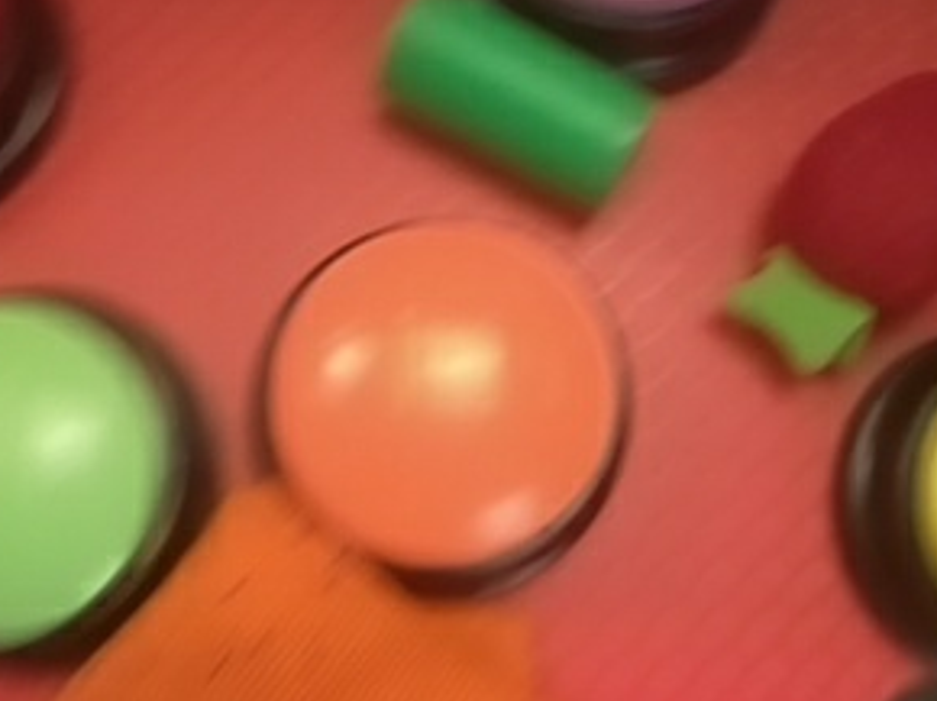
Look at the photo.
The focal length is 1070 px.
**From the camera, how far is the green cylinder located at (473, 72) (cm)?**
Roughly 24.4 centimetres.

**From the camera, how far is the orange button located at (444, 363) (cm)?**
Roughly 23.3 centimetres.

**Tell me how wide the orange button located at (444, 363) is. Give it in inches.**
Roughly 3.0 inches.

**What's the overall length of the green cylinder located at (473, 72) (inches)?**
Roughly 2.5 inches.

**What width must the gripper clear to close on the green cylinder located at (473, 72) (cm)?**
Roughly 3.1 centimetres.

